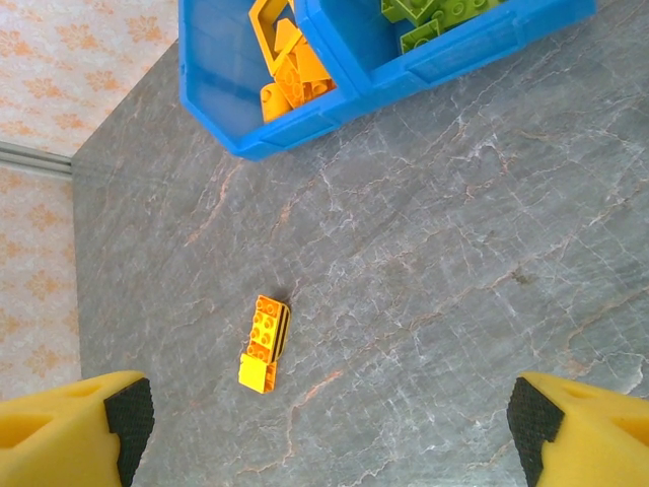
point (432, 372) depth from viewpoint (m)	0.307
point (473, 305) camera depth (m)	0.292
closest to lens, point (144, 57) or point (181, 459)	point (181, 459)
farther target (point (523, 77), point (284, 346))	point (284, 346)
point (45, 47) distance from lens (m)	0.577
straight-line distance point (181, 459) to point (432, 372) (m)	0.370
